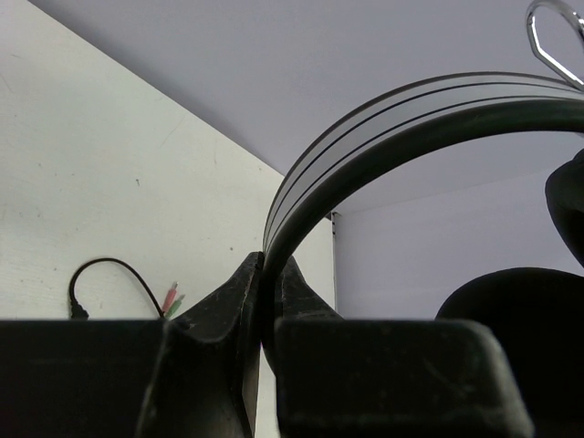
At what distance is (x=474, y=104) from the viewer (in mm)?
93

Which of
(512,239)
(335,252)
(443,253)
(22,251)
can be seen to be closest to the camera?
(22,251)

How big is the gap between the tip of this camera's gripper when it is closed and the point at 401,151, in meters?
0.08

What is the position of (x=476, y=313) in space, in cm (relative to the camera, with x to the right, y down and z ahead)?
(9.9, 4.7, 18.3)

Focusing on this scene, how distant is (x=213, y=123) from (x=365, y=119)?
0.61 meters

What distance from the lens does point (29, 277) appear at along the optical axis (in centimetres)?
38.2

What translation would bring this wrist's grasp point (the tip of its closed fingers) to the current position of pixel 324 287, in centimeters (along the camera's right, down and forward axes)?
(10.4, 14.7, 75.0)

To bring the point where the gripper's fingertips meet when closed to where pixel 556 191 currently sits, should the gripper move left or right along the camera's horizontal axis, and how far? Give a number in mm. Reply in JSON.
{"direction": "right", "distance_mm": 110}

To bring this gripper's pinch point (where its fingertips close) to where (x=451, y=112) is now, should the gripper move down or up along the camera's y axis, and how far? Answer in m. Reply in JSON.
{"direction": "up", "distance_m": 0.045}

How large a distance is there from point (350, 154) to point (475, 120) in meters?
0.03

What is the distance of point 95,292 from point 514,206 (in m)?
0.86

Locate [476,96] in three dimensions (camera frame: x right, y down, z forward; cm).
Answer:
(5.3, -3.5, 9.8)

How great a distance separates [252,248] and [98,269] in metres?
0.30

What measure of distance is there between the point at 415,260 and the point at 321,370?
946 millimetres

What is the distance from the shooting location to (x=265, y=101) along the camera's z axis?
24.40 inches

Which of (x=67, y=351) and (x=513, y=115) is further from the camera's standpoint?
(x=513, y=115)

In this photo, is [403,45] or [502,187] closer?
[403,45]

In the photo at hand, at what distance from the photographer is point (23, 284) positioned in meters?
0.38

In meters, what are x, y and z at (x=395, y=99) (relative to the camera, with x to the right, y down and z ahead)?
(0.035, -0.040, 0.114)

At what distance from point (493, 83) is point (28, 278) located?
44.8 centimetres

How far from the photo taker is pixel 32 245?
15.33 inches

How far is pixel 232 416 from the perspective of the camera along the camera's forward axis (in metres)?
0.07

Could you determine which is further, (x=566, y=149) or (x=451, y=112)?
(x=566, y=149)

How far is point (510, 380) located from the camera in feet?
0.10

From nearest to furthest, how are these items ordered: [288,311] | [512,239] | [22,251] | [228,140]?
[288,311], [22,251], [228,140], [512,239]

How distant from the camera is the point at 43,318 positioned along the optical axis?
0.39 meters

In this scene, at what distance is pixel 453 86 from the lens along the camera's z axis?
0.11 meters
